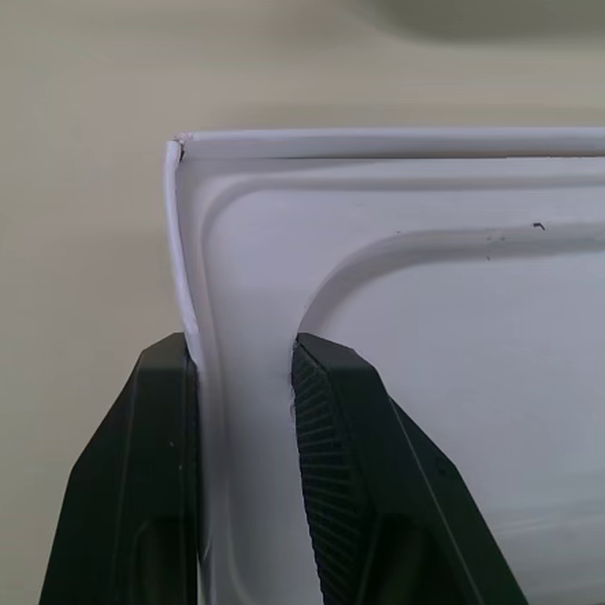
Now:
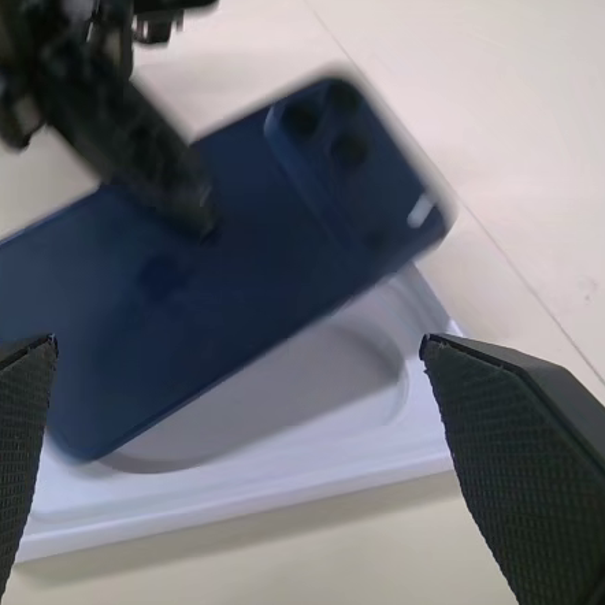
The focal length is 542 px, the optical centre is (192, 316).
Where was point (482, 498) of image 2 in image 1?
on the gripper
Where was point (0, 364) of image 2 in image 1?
on the gripper
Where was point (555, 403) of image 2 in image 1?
on the gripper
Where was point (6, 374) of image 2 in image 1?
on the gripper
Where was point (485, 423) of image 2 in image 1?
on the gripper
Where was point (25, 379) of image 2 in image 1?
on the gripper
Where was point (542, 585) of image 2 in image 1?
on the gripper
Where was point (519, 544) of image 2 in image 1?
on the gripper
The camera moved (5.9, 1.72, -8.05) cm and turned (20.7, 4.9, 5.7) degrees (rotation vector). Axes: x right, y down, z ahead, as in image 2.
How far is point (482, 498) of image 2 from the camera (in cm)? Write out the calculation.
Same point in image 1: it moves with the camera, so can't triangulate
Estimated depth ≈ 8.2 cm
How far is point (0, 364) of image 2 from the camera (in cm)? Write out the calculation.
Same point in image 1: it moves with the camera, so can't triangulate
Estimated depth ≈ 7.8 cm
